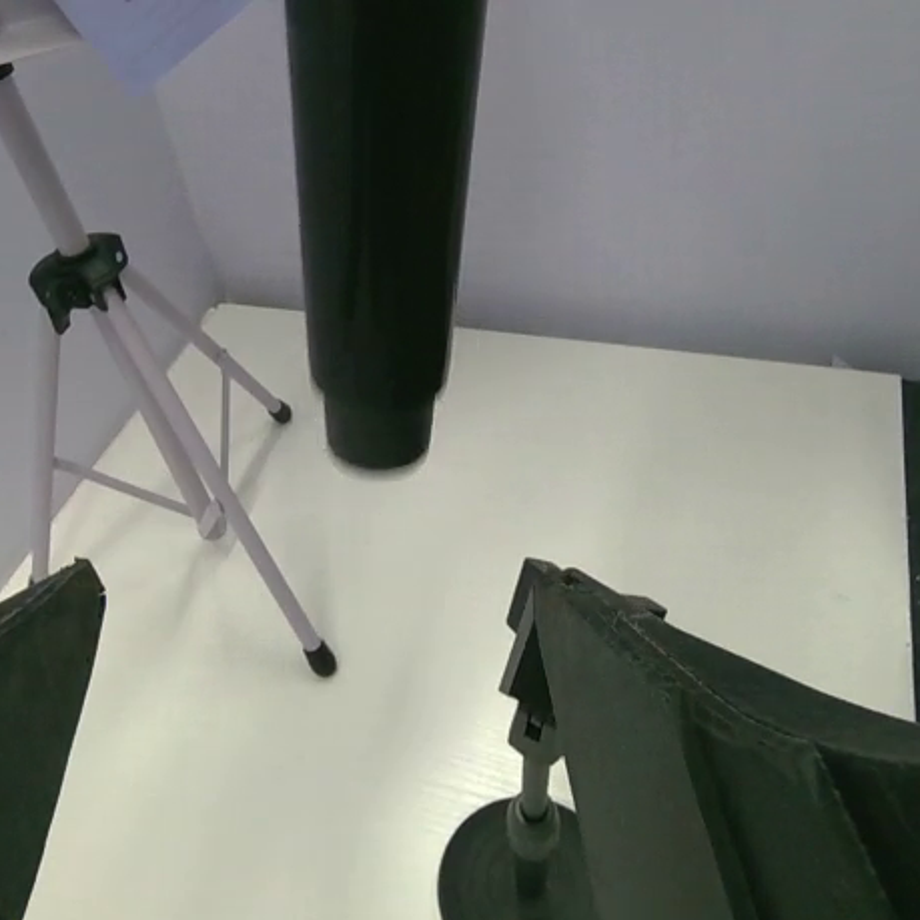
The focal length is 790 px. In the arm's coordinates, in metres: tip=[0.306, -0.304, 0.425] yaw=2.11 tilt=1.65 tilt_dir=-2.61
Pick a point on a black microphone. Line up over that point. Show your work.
Black microphone: pixel (381, 69)
Going straight down, the gripper lands: below the picture
Error right in the picture ≈ 0.026 m
Error up in the picture ≈ 0.039 m
Picture right, in the arm's axes = (cos(yaw), sin(yaw)) = (cos(2.11), sin(2.11)) = (-0.513, 0.858)
Picture up, in the arm's axes = (-sin(yaw), cos(yaw)) = (-0.858, -0.513)
Move = error right × picture right + error up × picture up = 0.026 × (-0.513, 0.858) + 0.039 × (-0.858, -0.513) = (-0.047, 0.002) m
Goal = tip + move = (0.306, -0.304) + (-0.047, 0.002) = (0.259, -0.302) m
Distance to move = √((-0.047)² + 0.002²) = 0.047 m
Lined up already (within 0.02 m)? 0.047 ≥ 0.02, so no
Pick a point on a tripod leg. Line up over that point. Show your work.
Tripod leg: pixel (319, 656)
Going straight down, the gripper lands: below the picture
Error right in the picture ≈ -0.090 m
Error up in the picture ≈ 0.227 m
Picture right, in the arm's axes = (cos(yaw), sin(yaw)) = (cos(2.11), sin(2.11)) = (-0.513, 0.858)
Picture up, in the arm's axes = (-sin(yaw), cos(yaw)) = (-0.858, -0.513)
Move = error right × picture right + error up × picture up = -0.090 × (-0.513, 0.858) + 0.227 × (-0.858, -0.513) = (-0.149, -0.194) m
Goal = tip + move = (0.306, -0.304) + (-0.149, -0.194) = (0.157, -0.498) m
Distance to move = √((-0.149)² + (-0.194)²) = 0.245 m
Lined up already (within 0.02 m)? 0.245 ≥ 0.02, so no
